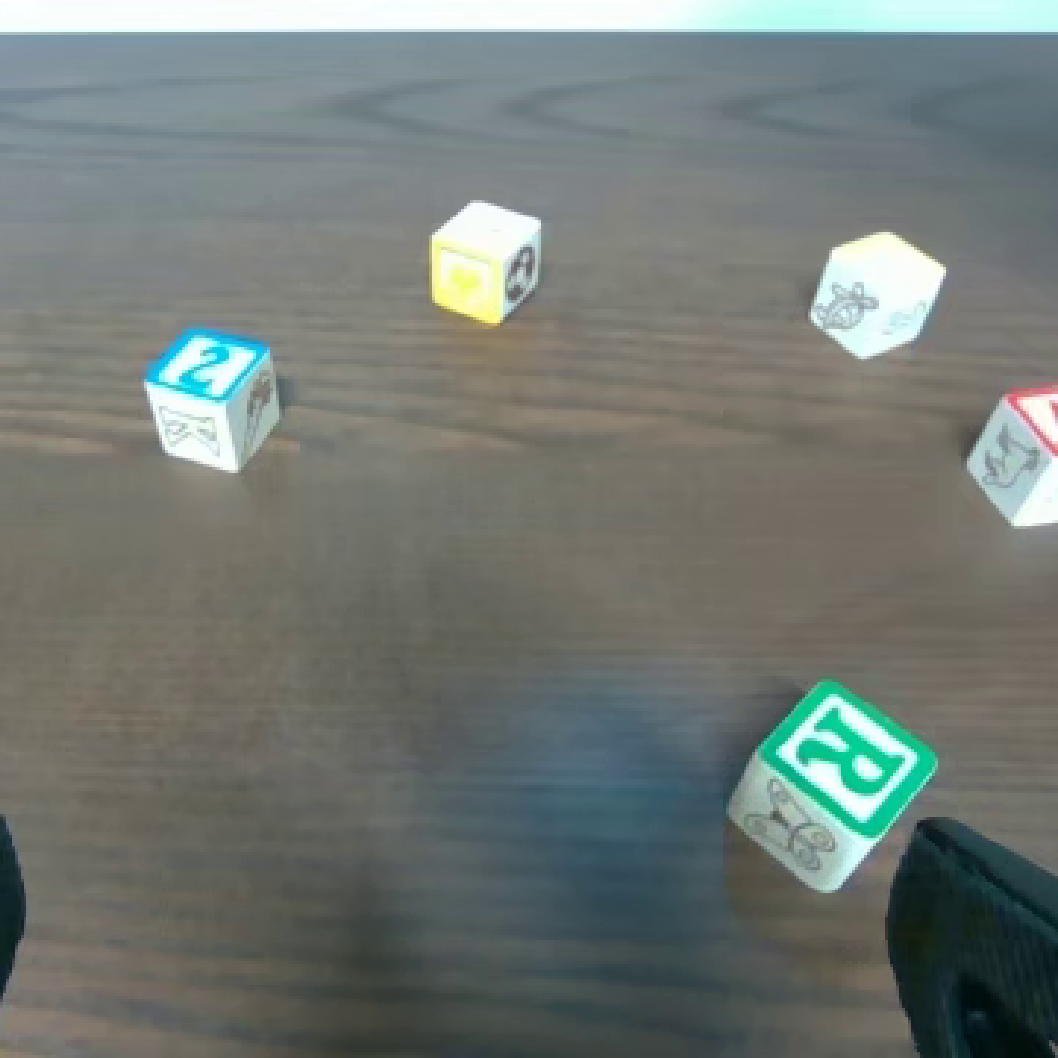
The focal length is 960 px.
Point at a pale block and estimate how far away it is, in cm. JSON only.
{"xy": [216, 377], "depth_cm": 28.8}
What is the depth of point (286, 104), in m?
0.481
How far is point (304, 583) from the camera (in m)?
0.276
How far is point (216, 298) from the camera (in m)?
0.370
